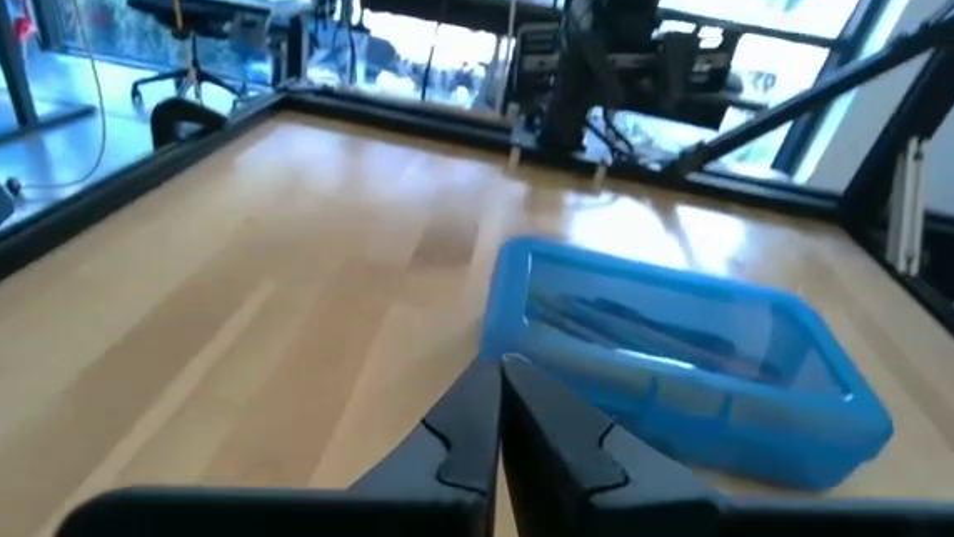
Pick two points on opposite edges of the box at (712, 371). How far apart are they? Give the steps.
Actual span ≈ 20.7 cm
Edge pixels: (486, 318), (888, 414)
Span in the image = √((888 - 486)² + (414 - 318)²) = 413 px
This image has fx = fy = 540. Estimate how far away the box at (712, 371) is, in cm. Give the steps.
Depth = focal length · actual span / span in the image = 540 · 20.7 / 413 = 27.1 cm
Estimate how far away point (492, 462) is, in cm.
6.4
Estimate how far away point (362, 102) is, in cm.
70.6
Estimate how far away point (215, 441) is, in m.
0.260
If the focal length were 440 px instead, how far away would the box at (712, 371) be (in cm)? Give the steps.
Depth = focal length · actual span / span in the image = 440 · 20.7 / 413 = 22.1 cm
